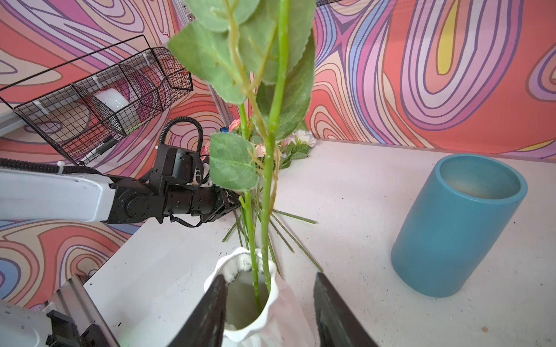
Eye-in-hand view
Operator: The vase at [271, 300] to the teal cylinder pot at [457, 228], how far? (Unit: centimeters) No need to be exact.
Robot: Best guess: 22 cm.
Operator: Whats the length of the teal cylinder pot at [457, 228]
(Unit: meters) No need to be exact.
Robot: Looks like 0.22 m.
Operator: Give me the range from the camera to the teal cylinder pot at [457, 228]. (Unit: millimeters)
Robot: Its depth is about 218 mm.
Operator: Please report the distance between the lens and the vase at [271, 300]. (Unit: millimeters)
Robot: The depth is 159 mm.
